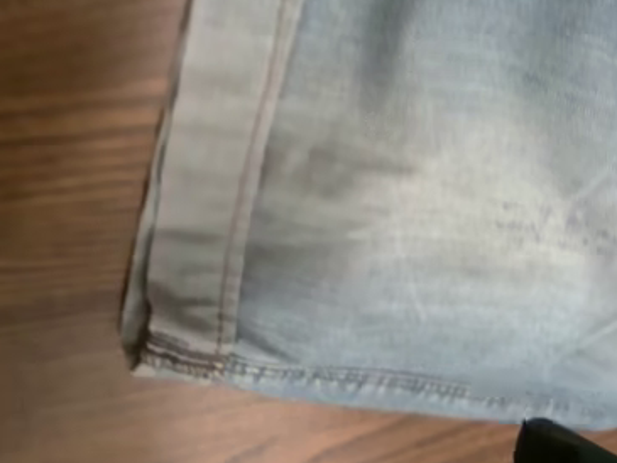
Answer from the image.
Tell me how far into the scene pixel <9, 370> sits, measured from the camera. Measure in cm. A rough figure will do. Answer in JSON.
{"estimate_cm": 20}

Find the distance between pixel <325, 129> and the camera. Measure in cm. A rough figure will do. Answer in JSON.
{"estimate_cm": 20}

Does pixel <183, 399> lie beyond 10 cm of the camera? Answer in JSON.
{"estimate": true}

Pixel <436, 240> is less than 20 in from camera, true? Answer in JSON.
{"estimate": true}

